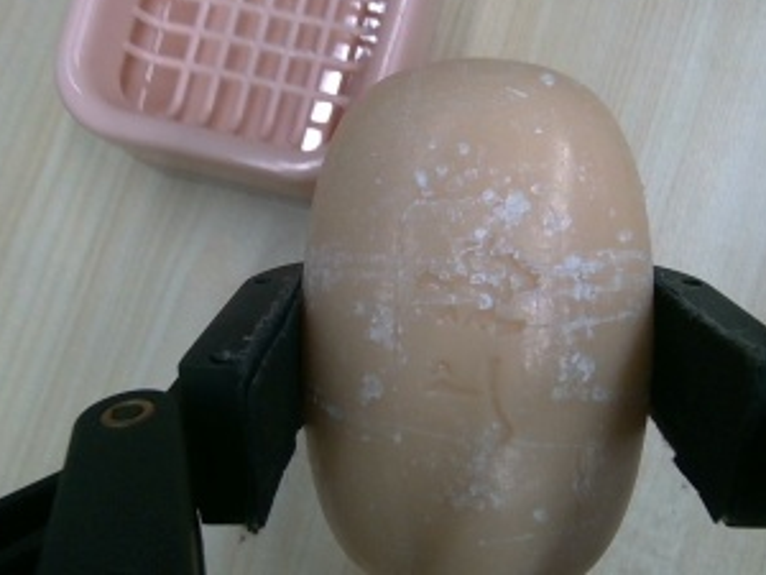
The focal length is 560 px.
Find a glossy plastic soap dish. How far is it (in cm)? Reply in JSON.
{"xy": [251, 77], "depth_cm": 14.4}
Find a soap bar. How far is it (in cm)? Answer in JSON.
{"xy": [481, 297], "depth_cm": 7.3}
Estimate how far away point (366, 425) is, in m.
0.076
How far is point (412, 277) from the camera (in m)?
0.074
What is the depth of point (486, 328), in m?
0.073
